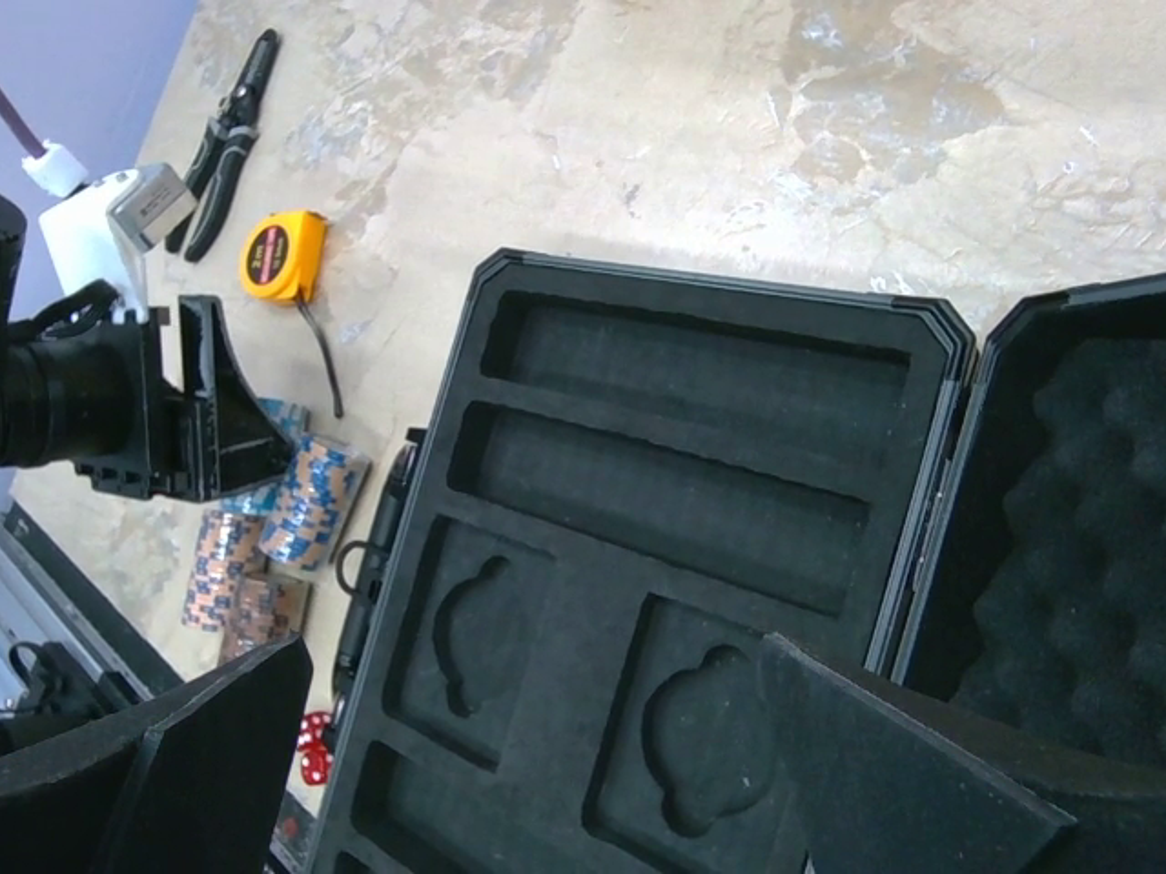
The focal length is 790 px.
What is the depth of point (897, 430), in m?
0.257
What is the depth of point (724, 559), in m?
0.299
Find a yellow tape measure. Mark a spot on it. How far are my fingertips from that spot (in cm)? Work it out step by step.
Where the fingertips would meet: pixel (533, 642), depth: about 14.6 cm
Yellow tape measure: pixel (283, 254), depth: about 49.3 cm
Forward = object depth - fingertip depth = 49.3 - 14.6 = 34.7 cm
Right of the fingertips: about -16.2 cm
Down from the fingertips: about -15.6 cm
Distance = sqrt(forward^2 + right^2 + down^2) = sqrt(34.7^2 + (-16.2)^2 + (-15.6)^2) = 41.4 cm
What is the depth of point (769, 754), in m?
0.273
